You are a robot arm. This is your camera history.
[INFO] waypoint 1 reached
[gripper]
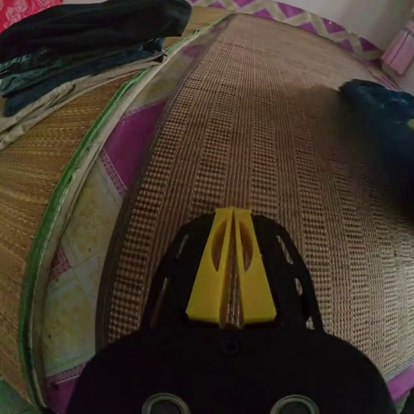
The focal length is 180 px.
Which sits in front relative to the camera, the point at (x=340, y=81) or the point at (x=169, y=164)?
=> The point at (x=169, y=164)
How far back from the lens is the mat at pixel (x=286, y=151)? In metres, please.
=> 0.225 meters
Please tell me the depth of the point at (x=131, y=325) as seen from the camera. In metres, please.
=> 0.139 meters
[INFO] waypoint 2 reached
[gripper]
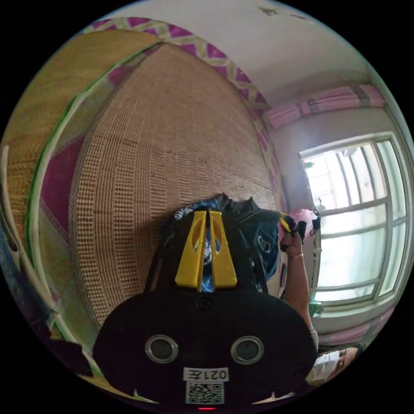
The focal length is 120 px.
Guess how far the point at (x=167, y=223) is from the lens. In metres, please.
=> 0.199 meters
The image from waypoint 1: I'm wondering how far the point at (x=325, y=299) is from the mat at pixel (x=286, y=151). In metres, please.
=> 0.192 meters
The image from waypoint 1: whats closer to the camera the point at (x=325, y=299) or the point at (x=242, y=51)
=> The point at (x=325, y=299)
